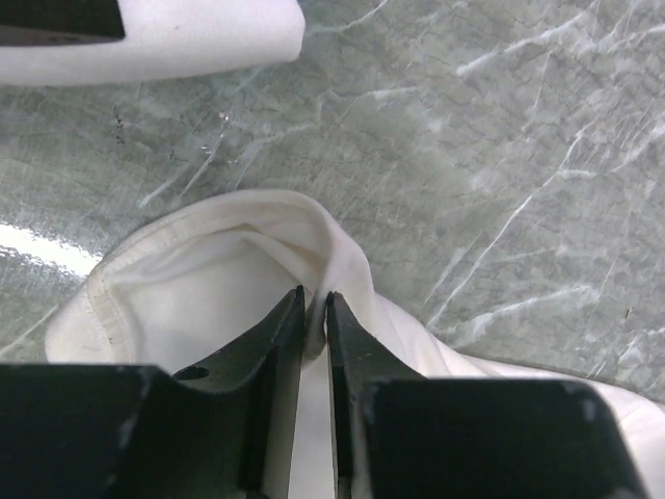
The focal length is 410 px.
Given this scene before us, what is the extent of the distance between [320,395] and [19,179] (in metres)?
0.145

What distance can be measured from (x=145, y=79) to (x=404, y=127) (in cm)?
13.7

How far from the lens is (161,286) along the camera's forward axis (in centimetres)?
15.4

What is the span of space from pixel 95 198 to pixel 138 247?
24mm

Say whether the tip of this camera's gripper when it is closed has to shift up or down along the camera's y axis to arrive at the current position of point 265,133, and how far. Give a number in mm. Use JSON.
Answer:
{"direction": "up", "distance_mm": 66}

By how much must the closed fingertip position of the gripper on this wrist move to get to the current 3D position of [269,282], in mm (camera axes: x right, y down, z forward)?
(-20, -5, 20)

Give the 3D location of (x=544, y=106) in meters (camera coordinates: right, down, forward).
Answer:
(0.111, -0.075, 0.208)

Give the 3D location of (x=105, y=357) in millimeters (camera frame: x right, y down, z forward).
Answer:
(-83, 39, 149)

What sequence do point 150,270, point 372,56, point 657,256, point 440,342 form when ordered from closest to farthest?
point 150,270
point 372,56
point 440,342
point 657,256

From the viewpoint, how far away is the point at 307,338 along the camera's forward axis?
5.76 inches

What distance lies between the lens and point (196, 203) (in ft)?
0.508

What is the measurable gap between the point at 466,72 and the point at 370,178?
0.224 feet

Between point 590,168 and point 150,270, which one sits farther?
point 590,168

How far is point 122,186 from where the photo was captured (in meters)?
0.150

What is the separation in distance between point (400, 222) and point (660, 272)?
20.2 centimetres

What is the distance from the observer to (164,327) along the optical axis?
0.158 meters

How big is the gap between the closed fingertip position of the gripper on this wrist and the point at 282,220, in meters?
0.035

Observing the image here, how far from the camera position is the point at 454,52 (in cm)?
18.5

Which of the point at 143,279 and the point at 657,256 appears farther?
the point at 657,256

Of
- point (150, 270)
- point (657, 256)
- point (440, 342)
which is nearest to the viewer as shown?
point (150, 270)

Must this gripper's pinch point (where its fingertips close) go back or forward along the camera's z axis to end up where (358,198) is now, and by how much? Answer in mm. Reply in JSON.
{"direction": "forward", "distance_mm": 34}

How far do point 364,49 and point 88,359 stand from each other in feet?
0.535

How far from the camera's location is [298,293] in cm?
14.9

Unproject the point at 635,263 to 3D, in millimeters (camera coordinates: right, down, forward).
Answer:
(194, 7, 257)

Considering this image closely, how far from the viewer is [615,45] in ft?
0.706

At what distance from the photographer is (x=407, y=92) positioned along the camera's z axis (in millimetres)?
181

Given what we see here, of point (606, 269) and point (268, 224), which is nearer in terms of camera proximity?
point (268, 224)
